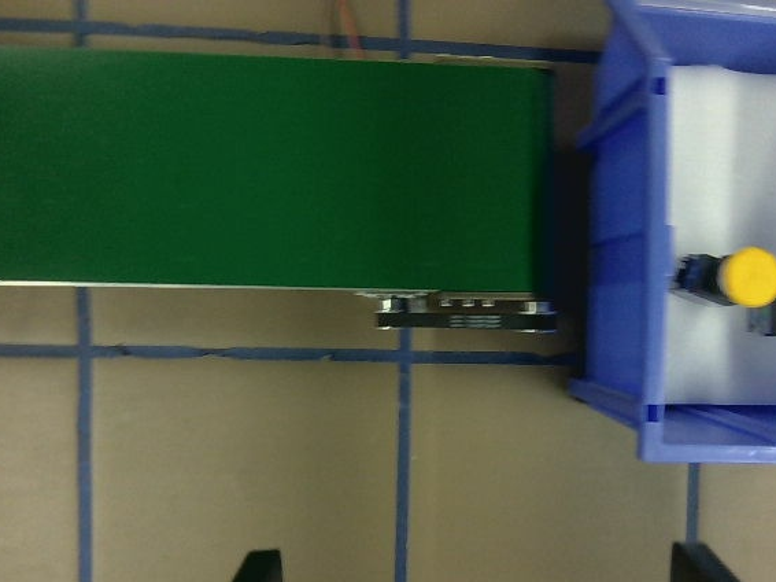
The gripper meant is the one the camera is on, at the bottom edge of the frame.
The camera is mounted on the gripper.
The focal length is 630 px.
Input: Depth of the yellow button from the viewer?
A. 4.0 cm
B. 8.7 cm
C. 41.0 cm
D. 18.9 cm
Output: C
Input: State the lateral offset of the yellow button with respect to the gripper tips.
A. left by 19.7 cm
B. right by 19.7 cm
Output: B
